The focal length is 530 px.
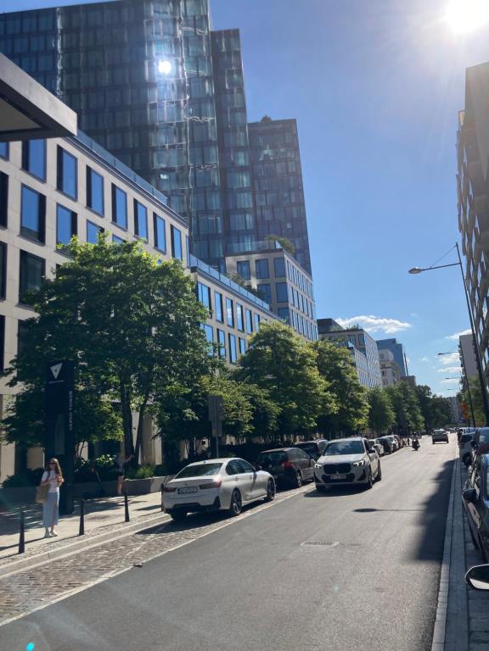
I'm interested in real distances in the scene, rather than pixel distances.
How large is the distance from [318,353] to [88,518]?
3501 centimetres

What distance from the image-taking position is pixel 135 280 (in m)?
19.8

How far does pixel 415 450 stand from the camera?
4956 centimetres

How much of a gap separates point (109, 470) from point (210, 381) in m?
6.33

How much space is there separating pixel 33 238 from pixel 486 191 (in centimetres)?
3134

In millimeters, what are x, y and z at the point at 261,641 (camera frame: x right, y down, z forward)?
(153, 2772, 4648)

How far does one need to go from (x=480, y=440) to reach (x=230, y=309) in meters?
33.6

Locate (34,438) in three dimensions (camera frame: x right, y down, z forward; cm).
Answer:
(-737, 397, 1859)

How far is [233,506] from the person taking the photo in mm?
12891

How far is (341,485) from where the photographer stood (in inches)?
683

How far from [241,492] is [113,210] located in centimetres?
2480

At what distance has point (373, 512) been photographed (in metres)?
11.8

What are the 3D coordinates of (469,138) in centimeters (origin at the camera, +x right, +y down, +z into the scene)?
(1941, -1619, 4584)

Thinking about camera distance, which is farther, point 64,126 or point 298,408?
point 298,408

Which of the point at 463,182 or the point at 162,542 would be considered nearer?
the point at 162,542

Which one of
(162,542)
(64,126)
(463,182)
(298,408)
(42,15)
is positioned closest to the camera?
(64,126)

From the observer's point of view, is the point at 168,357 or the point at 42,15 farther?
the point at 42,15

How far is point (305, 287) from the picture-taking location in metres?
75.2

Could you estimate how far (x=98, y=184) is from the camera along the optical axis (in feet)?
107

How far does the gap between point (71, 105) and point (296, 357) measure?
63.8 m

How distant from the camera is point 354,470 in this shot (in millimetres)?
15914

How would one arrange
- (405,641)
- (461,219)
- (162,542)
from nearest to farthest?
(405,641) → (162,542) → (461,219)

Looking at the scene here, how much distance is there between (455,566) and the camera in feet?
22.5
